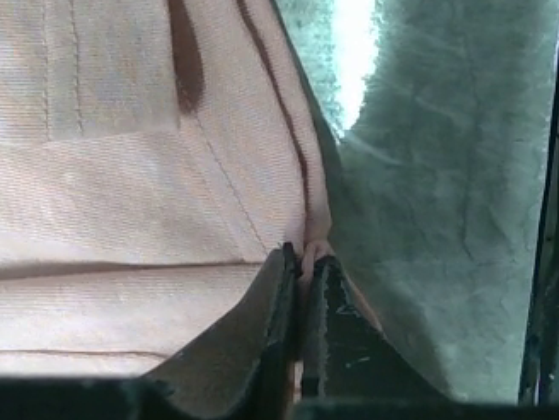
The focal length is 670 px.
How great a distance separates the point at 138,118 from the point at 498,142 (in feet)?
0.243

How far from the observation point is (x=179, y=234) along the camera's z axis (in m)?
0.155

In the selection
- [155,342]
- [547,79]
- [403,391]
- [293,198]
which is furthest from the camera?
[155,342]

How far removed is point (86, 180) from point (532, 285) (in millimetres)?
101

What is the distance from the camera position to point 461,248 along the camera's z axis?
0.143 m

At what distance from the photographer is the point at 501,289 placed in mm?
145

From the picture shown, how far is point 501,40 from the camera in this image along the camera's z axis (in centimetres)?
12.0

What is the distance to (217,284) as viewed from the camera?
6.16 inches

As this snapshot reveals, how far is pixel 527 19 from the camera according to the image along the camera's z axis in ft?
0.384

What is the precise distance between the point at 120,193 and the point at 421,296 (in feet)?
0.237

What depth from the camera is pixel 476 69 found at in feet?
0.408

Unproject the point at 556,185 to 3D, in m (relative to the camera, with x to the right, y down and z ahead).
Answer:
(0.056, -0.005, 0.130)

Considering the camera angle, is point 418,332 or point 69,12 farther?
point 418,332

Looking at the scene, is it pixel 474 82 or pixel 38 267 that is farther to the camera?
pixel 38 267

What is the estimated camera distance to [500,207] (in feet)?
0.447

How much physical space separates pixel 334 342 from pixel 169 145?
0.228ft

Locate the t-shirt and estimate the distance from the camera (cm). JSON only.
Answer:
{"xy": [2, 28], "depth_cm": 14.1}

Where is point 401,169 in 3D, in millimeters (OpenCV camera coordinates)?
(26, -8, 139)
